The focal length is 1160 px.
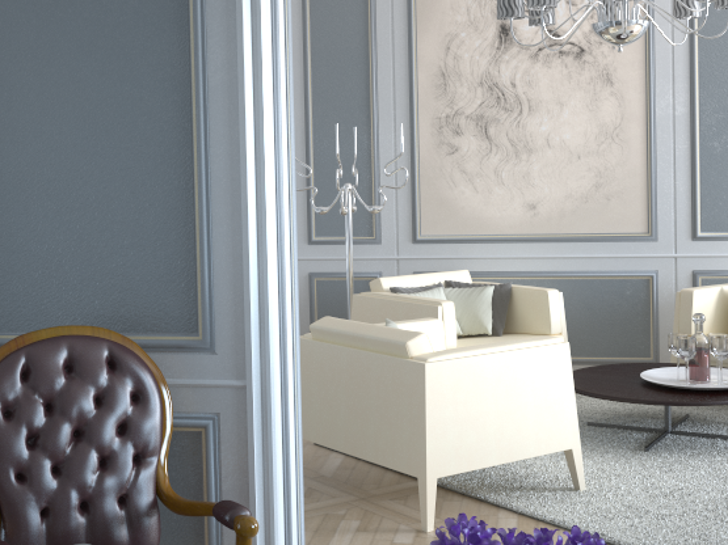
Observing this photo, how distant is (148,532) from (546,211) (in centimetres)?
400

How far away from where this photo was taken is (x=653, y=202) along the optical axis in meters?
6.22

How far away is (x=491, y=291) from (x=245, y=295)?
3.13m

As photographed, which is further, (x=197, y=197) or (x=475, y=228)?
(x=475, y=228)

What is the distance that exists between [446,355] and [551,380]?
1.54 ft

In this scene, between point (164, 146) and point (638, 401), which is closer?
point (164, 146)

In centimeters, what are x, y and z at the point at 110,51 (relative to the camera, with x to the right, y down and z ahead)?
(-63, -55, 284)

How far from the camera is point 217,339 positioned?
9.41ft

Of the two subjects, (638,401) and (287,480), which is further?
(638,401)

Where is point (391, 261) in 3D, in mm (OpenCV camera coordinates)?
(151, -63, 6467)

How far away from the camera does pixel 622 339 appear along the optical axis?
6323mm

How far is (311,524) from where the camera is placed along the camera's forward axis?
12.8ft

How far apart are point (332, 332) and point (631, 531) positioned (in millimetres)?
1216

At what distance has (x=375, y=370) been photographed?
13.2 ft

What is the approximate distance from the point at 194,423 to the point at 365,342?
1.28m

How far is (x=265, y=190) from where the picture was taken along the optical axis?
9.27 ft

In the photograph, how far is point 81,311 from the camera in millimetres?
2915

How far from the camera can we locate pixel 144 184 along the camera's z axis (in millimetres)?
2856

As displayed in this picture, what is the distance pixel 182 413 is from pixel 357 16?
12.8 ft

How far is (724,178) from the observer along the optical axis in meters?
6.16

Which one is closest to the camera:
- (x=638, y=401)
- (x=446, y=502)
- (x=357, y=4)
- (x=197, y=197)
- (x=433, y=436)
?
(x=197, y=197)

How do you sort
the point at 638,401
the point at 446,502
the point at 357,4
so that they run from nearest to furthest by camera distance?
1. the point at 446,502
2. the point at 638,401
3. the point at 357,4

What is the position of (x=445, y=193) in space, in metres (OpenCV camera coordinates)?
(0.44, -0.44, 6.39)
